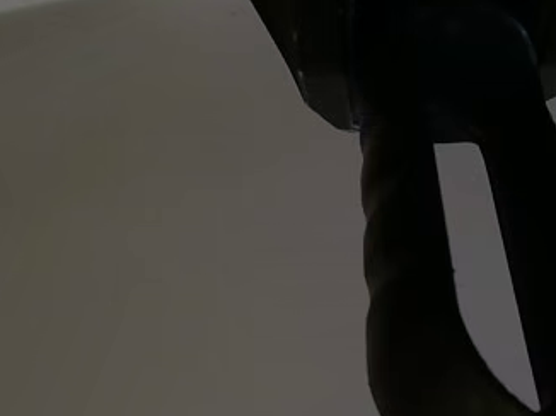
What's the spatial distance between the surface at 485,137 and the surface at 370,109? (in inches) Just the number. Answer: 0.5
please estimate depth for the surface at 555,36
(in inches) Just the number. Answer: 3.1
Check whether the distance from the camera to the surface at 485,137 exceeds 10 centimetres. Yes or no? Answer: No.
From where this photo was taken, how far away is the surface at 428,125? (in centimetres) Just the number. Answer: 7.5
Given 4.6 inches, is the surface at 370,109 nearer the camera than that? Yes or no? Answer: Yes.
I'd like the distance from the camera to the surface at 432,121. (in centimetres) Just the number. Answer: 7.6
